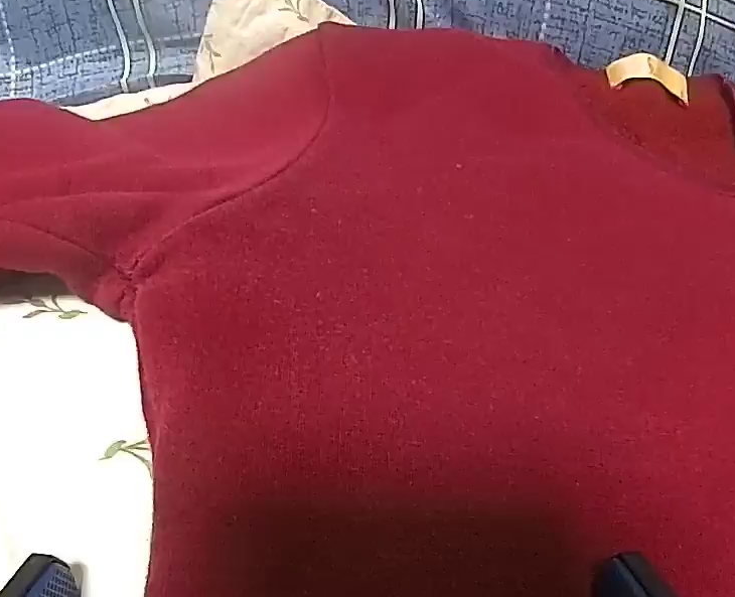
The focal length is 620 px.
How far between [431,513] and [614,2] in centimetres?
33.9

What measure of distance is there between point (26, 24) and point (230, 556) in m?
0.387

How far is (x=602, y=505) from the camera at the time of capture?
0.111 meters

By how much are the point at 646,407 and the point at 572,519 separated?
0.037 meters

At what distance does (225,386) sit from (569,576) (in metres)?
0.075

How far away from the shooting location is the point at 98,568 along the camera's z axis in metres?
0.113

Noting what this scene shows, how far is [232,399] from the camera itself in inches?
4.69

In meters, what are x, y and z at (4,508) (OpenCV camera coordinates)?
(-0.083, 0.046, 0.121)

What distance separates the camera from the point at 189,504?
4.09 inches

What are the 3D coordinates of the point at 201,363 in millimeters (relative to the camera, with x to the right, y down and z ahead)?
(-33, 13, 123)

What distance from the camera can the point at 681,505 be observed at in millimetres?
114

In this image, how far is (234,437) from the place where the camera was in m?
0.113

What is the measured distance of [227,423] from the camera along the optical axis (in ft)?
0.379

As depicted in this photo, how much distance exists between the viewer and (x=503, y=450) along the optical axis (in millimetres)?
118

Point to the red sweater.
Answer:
(532,350)

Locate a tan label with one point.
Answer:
[631, 66]
